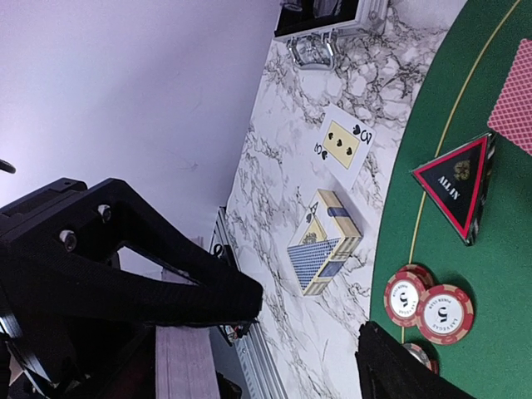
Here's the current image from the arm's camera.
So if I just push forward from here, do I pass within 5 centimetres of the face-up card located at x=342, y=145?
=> no
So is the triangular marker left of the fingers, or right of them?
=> right
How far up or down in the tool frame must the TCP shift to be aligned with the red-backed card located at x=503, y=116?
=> up 7.7 centimetres
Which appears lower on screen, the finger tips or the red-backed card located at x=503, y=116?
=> the finger tips
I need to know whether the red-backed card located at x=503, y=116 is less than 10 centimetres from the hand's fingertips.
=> no
